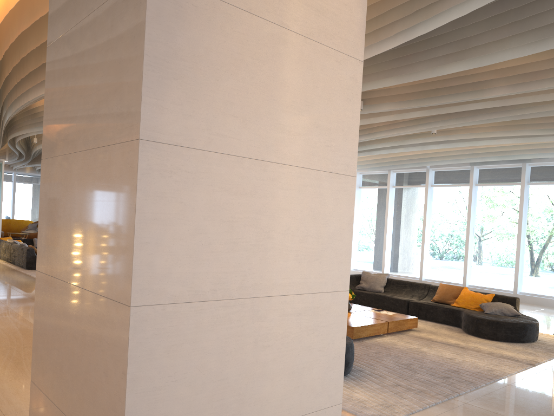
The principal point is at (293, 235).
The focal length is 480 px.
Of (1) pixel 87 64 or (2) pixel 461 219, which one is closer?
(1) pixel 87 64

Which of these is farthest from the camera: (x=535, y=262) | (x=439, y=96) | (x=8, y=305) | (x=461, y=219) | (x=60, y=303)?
(x=461, y=219)

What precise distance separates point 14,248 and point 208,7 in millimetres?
13749

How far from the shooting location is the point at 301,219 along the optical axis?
2361 mm

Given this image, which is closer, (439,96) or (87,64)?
(87,64)

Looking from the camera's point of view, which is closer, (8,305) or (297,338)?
(297,338)

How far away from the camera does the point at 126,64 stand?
6.17ft

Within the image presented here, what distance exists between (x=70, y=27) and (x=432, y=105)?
5824mm

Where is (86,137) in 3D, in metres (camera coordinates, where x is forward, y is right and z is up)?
(2.18, -0.94, 0.44)

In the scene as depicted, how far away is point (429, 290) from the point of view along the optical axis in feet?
30.8

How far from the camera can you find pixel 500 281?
12.7 m

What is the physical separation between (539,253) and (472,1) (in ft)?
31.0

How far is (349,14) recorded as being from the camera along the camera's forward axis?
8.25 feet

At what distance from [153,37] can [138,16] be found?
0.37 ft

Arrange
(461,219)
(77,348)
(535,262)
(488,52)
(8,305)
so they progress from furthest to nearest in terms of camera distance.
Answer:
(461,219) > (535,262) > (8,305) > (488,52) > (77,348)

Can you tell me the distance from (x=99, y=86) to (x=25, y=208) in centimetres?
2712

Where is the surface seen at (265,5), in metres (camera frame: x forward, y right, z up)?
(2.14, -0.12, 1.03)

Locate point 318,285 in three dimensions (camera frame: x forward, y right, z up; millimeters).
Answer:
(2472, 128, -254)

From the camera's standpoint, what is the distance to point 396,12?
4.72m

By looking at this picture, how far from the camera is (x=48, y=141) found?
2610 mm

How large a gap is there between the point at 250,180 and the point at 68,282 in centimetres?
102

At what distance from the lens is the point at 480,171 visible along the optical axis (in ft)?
43.2

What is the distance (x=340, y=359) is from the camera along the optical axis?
262 centimetres
